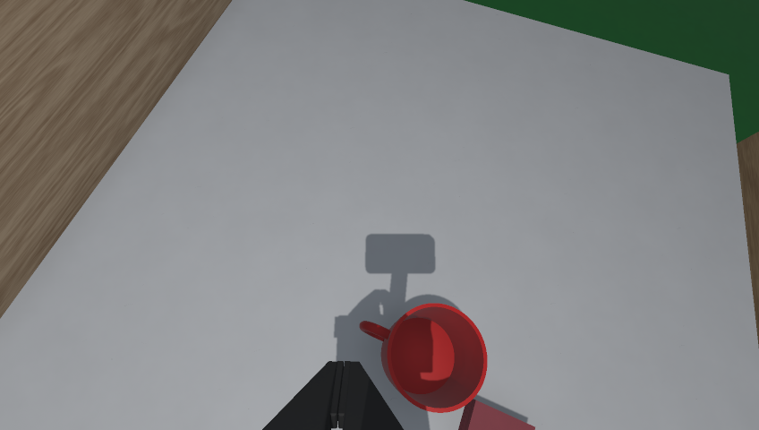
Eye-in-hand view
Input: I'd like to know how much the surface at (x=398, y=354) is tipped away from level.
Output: 0°
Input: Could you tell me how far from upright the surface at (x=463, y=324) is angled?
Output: 1°
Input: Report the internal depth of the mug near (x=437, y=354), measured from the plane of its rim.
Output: 10 centimeters
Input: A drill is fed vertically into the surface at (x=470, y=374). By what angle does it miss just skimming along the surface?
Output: 0°
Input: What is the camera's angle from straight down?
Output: 22°
